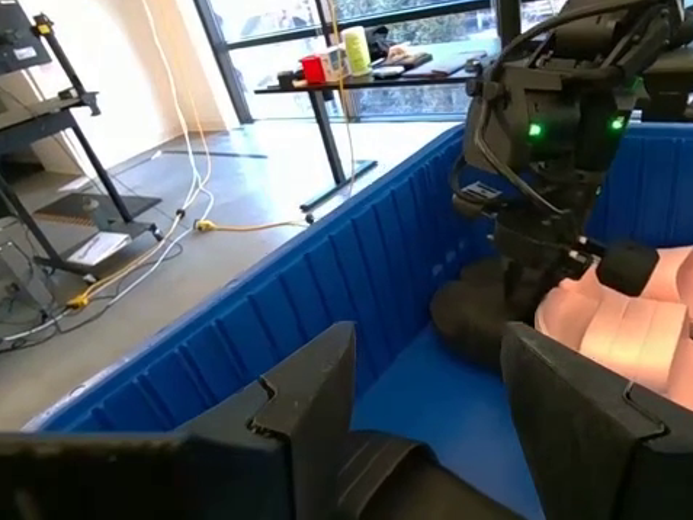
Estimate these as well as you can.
- 3D distance between the point at column 35, row 103 and the point at column 472, row 270: 289.2 cm
- far object the point at column 217, row 196 vs the point at column 356, row 220: the point at column 217, row 196
- measured depth of the point at column 615, row 410: 6.2 cm
- farther item, the point at column 286, row 426 vs the point at column 35, row 103: the point at column 35, row 103
- further back: the point at column 48, row 469 or the point at column 472, row 270: the point at column 472, row 270
- the point at column 48, row 469 ↔ the point at column 356, row 220 distance: 42.2 cm
